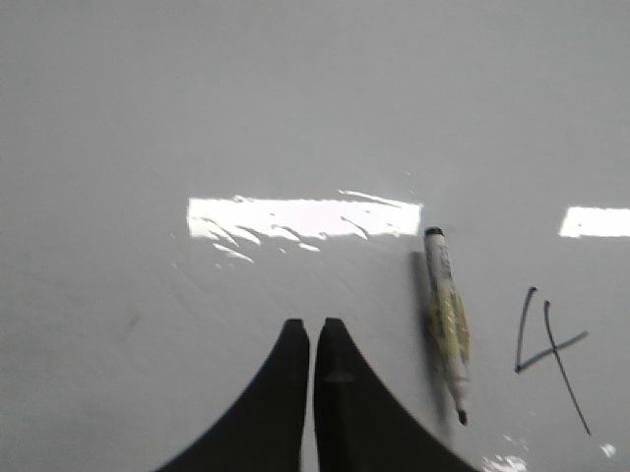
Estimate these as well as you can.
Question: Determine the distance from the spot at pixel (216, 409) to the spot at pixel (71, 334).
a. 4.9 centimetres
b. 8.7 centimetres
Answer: b.

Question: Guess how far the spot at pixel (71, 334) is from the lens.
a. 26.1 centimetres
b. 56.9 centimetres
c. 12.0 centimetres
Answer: a.

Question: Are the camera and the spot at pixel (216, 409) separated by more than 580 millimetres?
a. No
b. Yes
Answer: a.

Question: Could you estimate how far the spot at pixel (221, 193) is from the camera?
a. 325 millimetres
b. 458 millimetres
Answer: a.

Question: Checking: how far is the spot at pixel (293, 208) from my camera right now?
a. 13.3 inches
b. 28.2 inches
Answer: a.

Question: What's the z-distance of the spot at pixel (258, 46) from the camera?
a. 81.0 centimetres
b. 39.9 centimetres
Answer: b.

